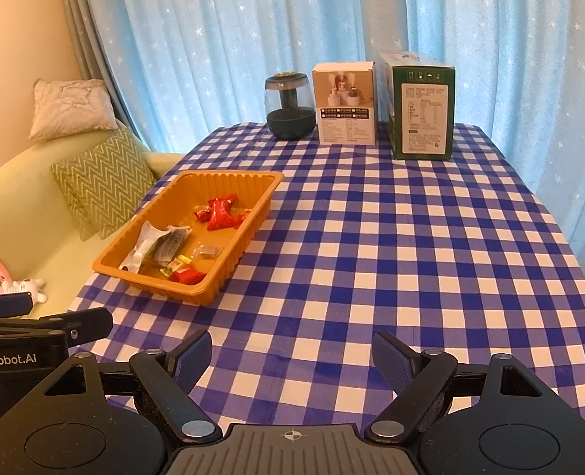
The point at (336,115) — depth?
A: 244.9 centimeters
B: 69.2 centimeters
C: 130.1 centimeters
B
The point at (169,76) — depth?
A: 69.9 centimeters
B: 209.2 centimeters
C: 120.9 centimeters
C
The point at (280,26) — depth?
A: 34.0 centimeters
B: 86.6 centimeters
C: 21.3 centimeters
D: 54.2 centimeters
B
